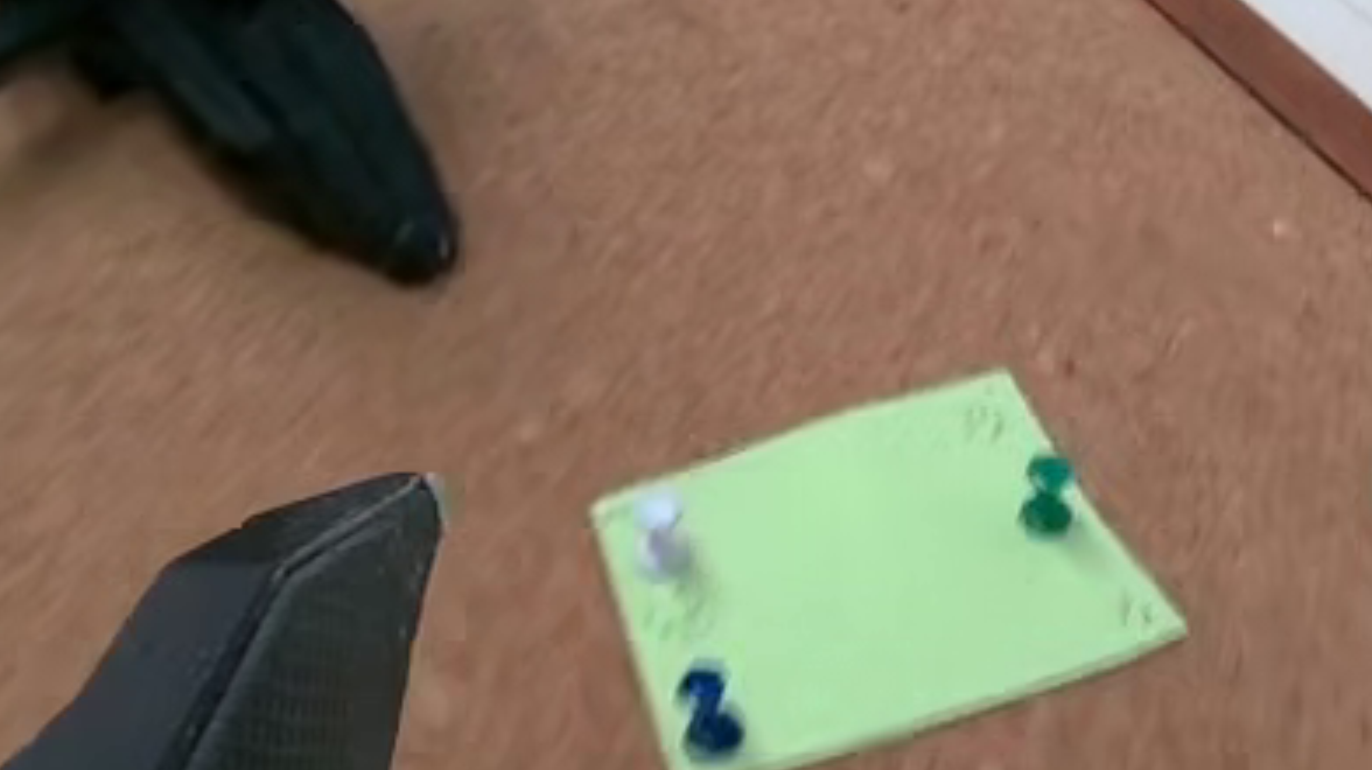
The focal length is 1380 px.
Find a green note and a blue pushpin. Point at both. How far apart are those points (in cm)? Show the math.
Green note: at (876, 603), depth ≈ 19.6 cm
Blue pushpin: at (712, 736), depth ≈ 17.9 cm
Difference across the image ≈ 2.7 cm
Depth difference = 19.6 - 17.9 = 1.7 cm
Total distance = sqrt(difference across the image^2 + depth difference^2) = sqrt(2.7^2 + 1.7^2) = 3.2 cm
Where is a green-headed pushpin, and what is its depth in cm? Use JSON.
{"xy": [1048, 516], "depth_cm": 20.5}
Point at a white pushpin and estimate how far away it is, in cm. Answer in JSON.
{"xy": [666, 551], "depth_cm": 20.0}
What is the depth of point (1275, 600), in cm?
20.0
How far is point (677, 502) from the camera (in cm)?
20.6
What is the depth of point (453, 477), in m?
0.209
